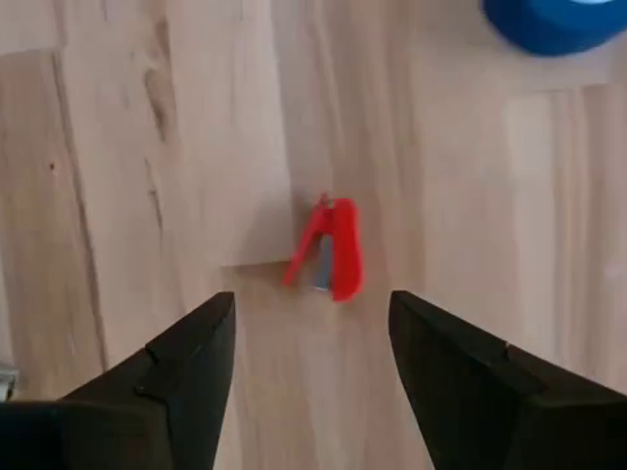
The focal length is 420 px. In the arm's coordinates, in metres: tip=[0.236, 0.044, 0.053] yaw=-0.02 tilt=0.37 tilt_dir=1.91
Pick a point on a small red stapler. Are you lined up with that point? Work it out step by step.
Small red stapler: at (329, 265)
Spot straight below the gripper: (324, 279)
Offset right in the image: about 0.002 m
Offset up in the image: about 0.005 m
Image right, in the arm's axes = (cos(yaw), sin(yaw)) = (cos(-0.02), sin(-0.02)) = (1.000, -0.020)
Image up, in the arm's axes = (-sin(yaw), cos(yaw)) = (0.020, 1.000)
Move = offset right * image right + offset up * image up = 0.002 * (1.000, -0.020) + 0.005 * (0.020, 1.000) = (0.002, 0.005) m
Goal = tip + move = (0.236, 0.044) + (0.002, 0.005) = (0.238, 0.049) m
Length of the move = sqrt(0.002^2 + 0.005^2) = 0.005 m
Lined up (within 0.02 m)? 0.005 < 0.02, so yes
